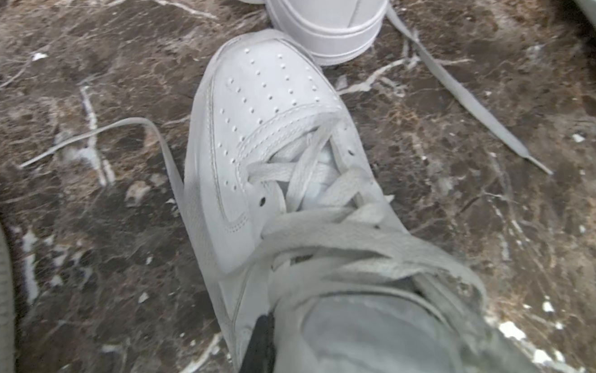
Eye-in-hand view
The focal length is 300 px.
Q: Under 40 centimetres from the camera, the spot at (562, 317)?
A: yep
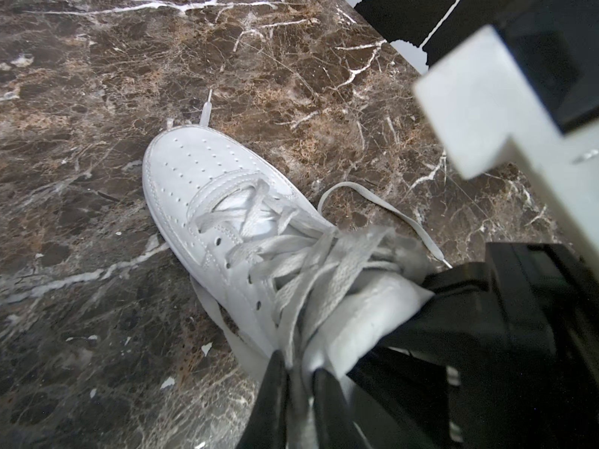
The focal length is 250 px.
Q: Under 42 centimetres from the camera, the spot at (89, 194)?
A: yep
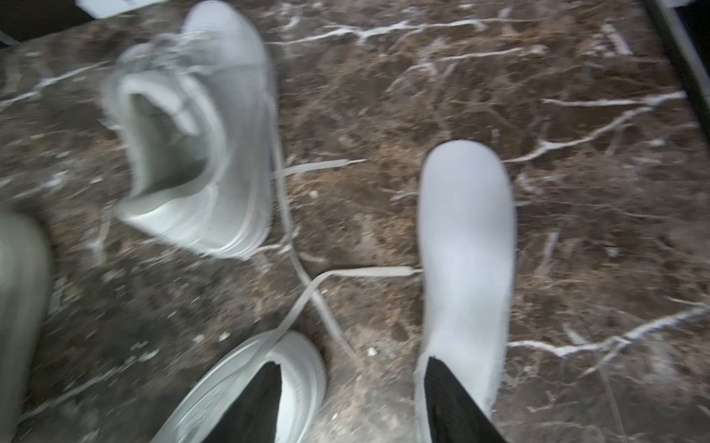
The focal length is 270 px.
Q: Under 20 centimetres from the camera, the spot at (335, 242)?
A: nope
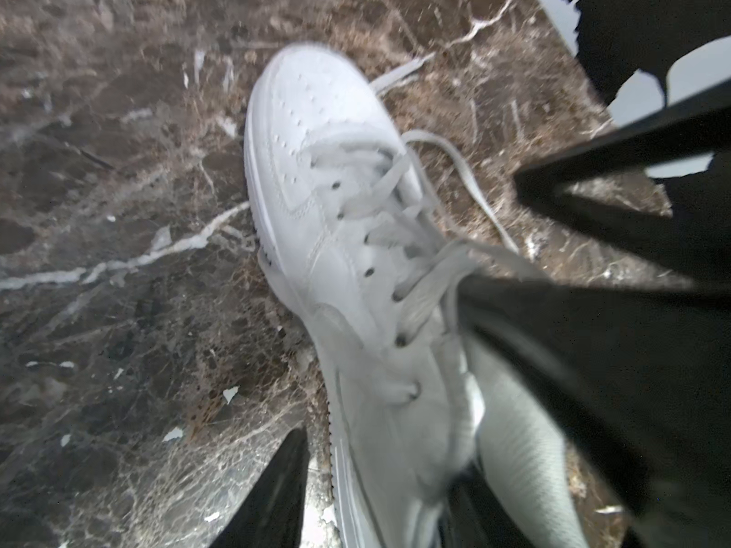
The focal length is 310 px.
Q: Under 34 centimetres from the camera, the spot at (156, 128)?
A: yep
